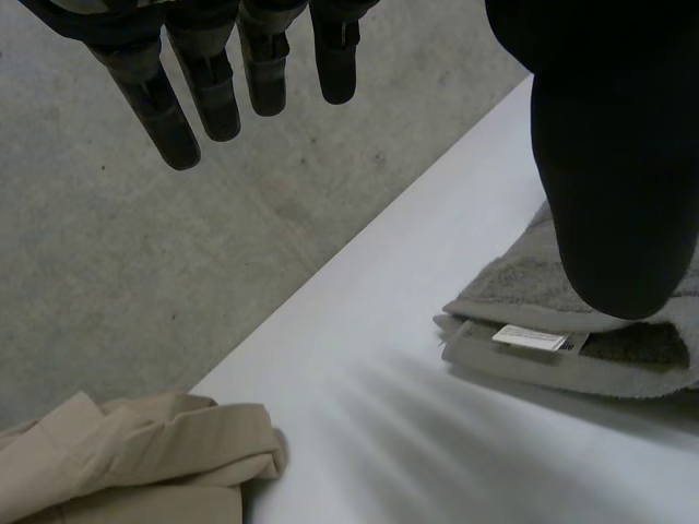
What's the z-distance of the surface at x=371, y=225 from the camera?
around 72.7 cm

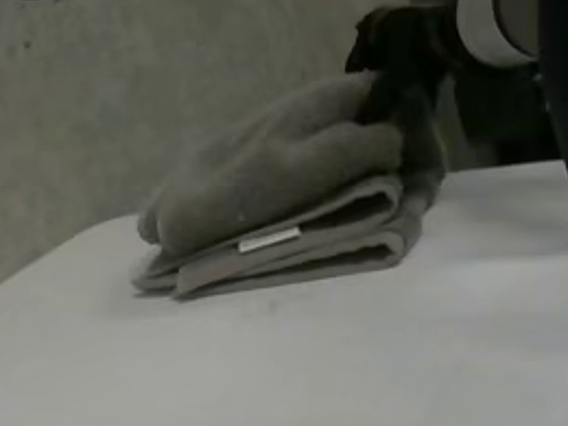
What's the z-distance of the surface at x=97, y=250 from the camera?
around 85.2 cm

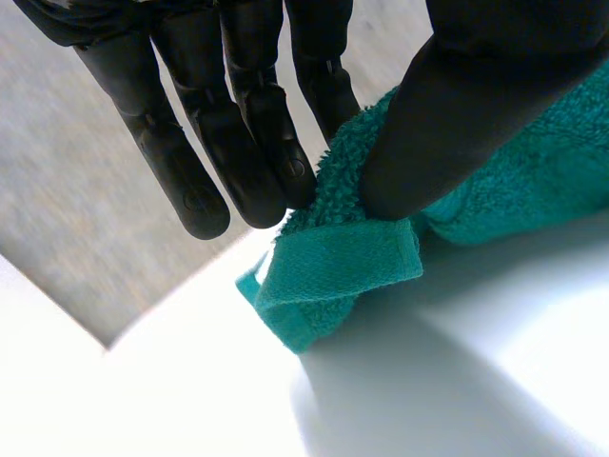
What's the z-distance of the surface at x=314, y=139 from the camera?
around 63.4 cm

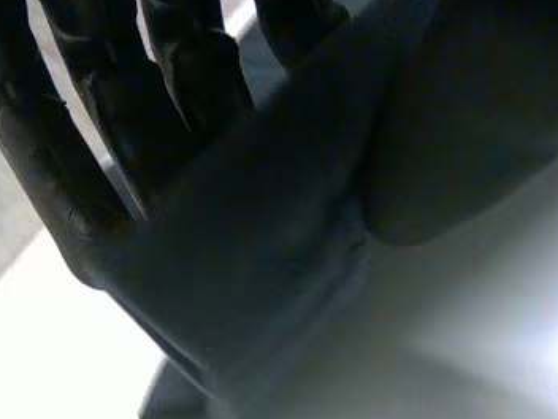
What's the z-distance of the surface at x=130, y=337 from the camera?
around 38.4 cm

